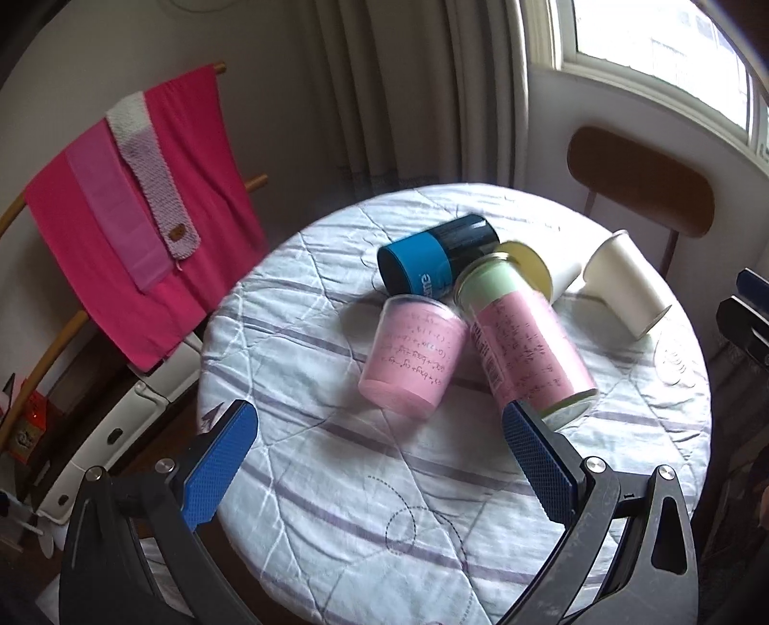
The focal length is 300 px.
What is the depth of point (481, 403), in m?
0.206
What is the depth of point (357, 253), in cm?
35.0
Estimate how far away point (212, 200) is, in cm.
78.8
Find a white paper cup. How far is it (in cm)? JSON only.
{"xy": [618, 274], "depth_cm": 20.4}
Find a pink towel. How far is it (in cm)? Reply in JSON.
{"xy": [145, 324], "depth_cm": 75.4}
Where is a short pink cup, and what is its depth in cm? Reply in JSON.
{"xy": [420, 337], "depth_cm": 19.0}
